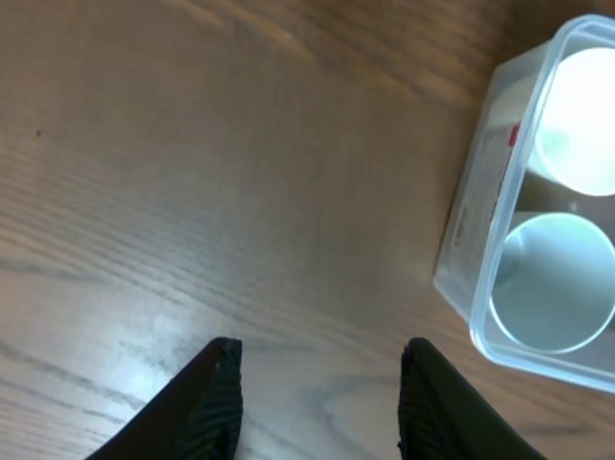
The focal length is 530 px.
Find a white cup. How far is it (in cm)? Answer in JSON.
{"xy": [557, 286], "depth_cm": 32.6}
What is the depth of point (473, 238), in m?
0.33
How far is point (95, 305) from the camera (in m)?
0.34
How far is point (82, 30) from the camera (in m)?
0.33
